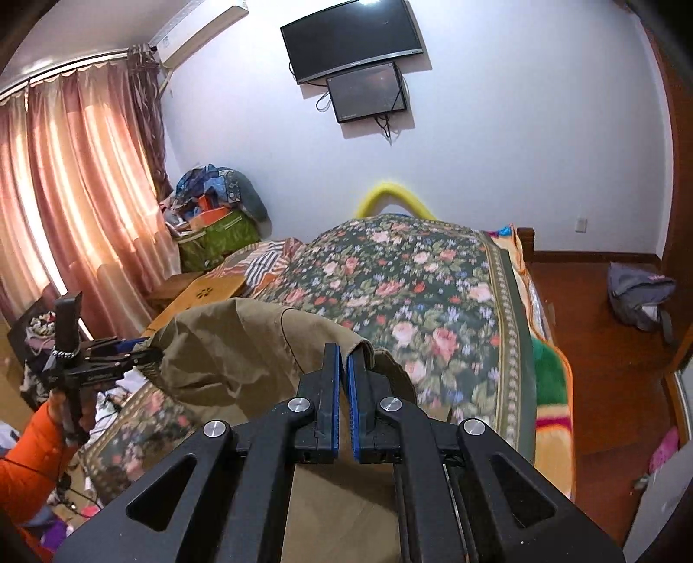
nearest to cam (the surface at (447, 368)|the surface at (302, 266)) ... the surface at (447, 368)
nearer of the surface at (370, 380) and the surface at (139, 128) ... the surface at (370, 380)
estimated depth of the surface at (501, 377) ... 13.0 inches
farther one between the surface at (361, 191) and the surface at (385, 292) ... the surface at (361, 191)
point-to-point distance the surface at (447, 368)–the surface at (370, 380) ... 13.0 inches
